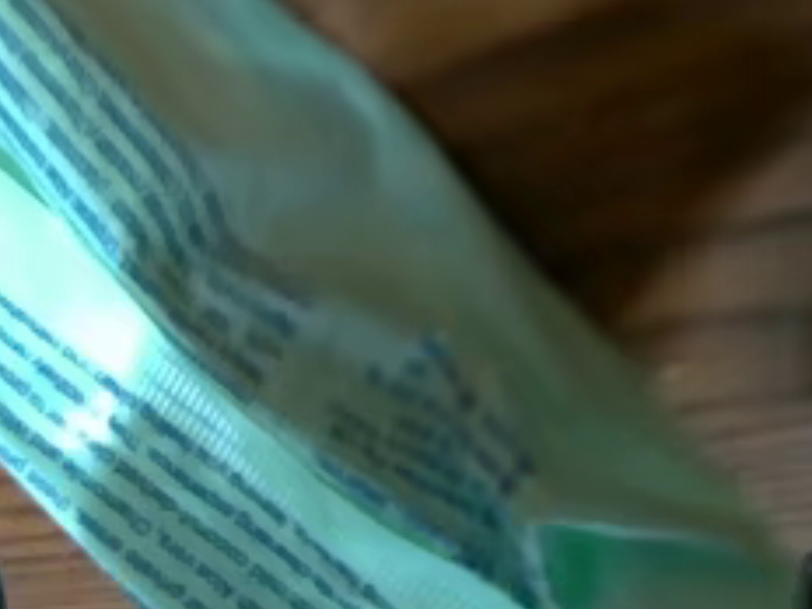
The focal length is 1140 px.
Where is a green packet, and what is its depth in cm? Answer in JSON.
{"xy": [106, 197], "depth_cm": 9.8}
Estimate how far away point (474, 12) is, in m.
0.11
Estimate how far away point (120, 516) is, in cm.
10.5
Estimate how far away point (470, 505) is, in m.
0.10
